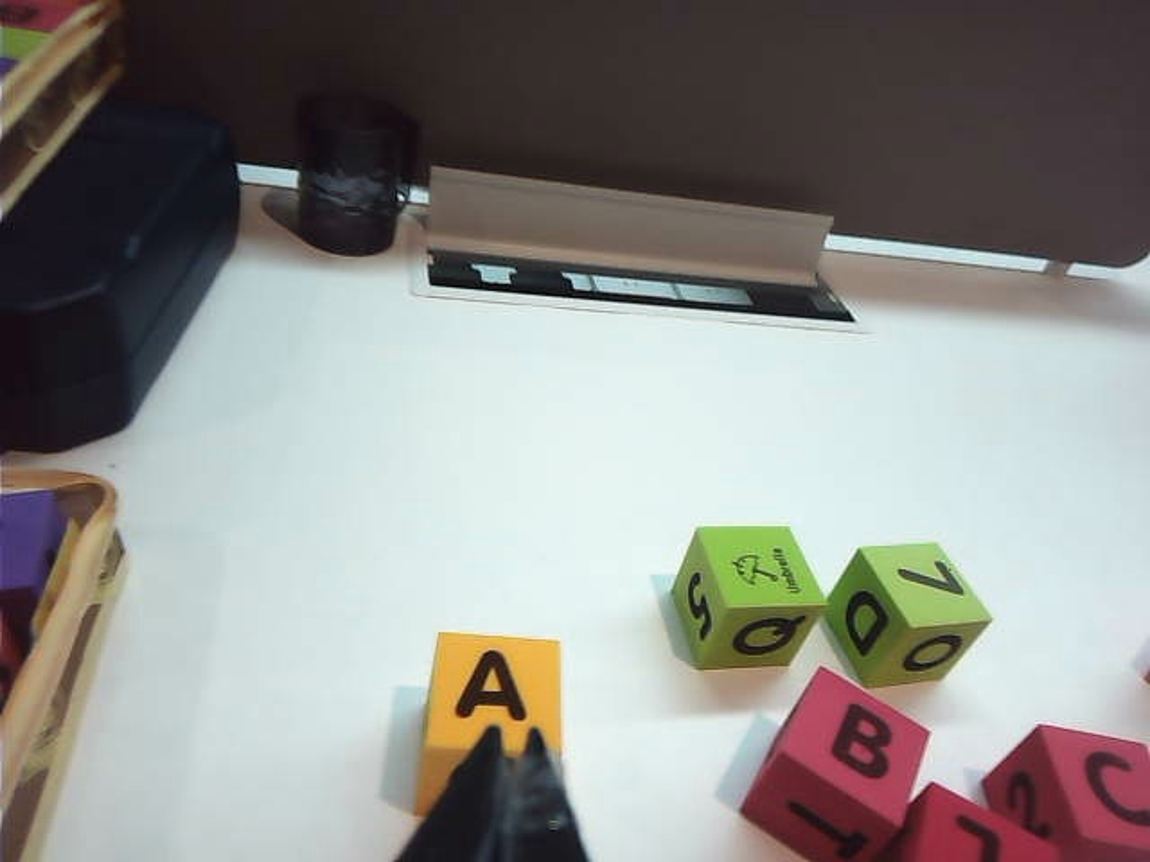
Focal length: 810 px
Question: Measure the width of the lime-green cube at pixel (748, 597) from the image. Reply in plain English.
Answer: To grasp the lime-green cube at pixel (748, 597), the gripper must open about 7.4 cm.

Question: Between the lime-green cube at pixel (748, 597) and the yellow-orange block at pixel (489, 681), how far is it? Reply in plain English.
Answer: The actual distance between the yellow-orange block at pixel (489, 681) and the lime-green cube at pixel (748, 597) is close to 13.0 cm.

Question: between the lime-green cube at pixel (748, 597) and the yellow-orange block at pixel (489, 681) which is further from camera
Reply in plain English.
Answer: Between the yellow-orange block at pixel (489, 681) and the lime-green cube at pixel (748, 597), the one that lies farther from the camera is the lime-green cube.

